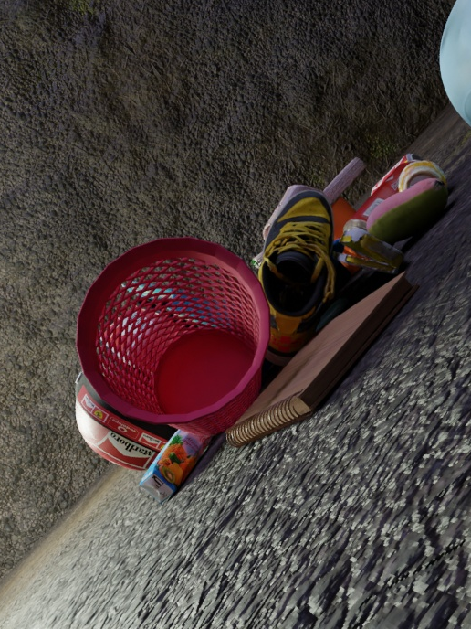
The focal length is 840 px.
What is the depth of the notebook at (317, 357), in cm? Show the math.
Edges: (405, 272), (246, 444)
Real size across the line of sight ≈ 22.2 cm
Size in pixels = √((405 - 246)² + (444 - 272)²) = 234 px
Distance = focal length × real size / size in pixels = 840 × 22.2 / 234 = 79.7 cm
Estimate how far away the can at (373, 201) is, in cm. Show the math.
Edges: (418, 157), (340, 240)
Real size across the line of sight ≈ 16.5 cm
Size in pixels = √((418 - 340)² + (240 - 157)²) = 114 px
Distance = focal length × real size / size in pixels = 840 × 16.5 / 114 = 121.6 cm
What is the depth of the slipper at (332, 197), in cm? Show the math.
Edges: (254, 268), (364, 161)
Real size across the line of sight ≈ 23.2 cm
Size in pixels = √((364 - 254)² + (268 - 161)²) = 153 px
Distance = focal length × real size / size in pixels = 840 × 23.2 / 153 = 127.4 cm
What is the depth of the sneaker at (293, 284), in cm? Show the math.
Edges: (290, 187), (302, 346)
Real size across the line of sight ≈ 18.4 cm
Size in pixels = √((302 - 290)² + (346 - 187)²) = 159 px
Distance = focal length × real size / size in pixels = 840 × 18.4 / 159 = 97.2 cm
